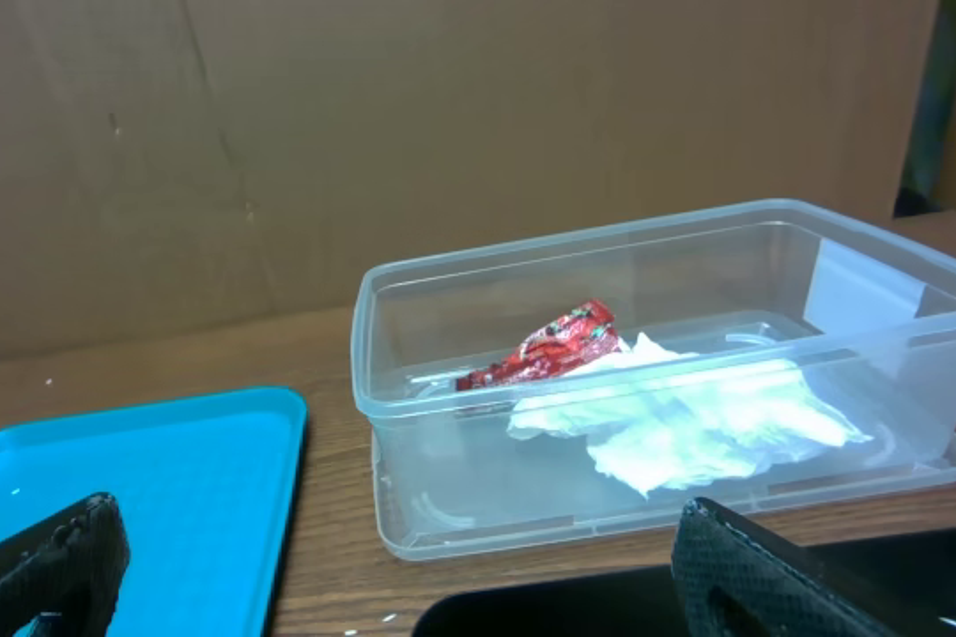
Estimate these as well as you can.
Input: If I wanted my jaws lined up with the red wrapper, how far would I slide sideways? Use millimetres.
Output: right 126
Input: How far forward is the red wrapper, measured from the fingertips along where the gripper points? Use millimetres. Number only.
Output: 297
